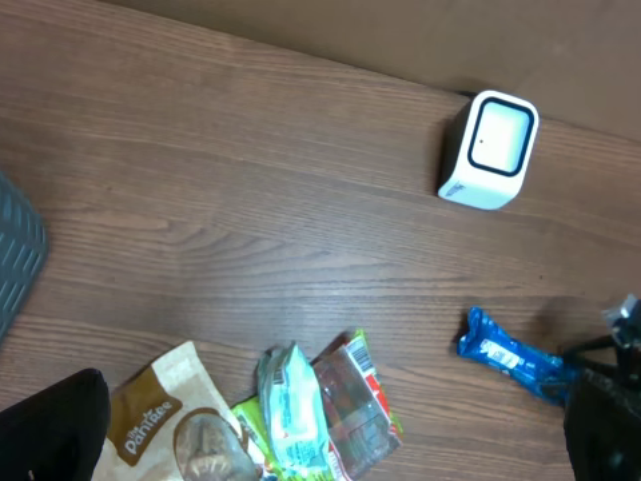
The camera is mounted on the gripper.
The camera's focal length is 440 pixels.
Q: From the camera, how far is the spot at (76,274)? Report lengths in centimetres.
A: 46.1 cm.
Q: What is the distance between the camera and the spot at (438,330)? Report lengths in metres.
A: 0.527 m.
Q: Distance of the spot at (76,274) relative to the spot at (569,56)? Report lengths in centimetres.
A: 61.9 cm.
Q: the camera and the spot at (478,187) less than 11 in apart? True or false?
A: False.
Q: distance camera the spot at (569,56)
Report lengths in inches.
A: 20.3 in.
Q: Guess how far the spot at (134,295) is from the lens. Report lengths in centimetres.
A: 46.8 cm.
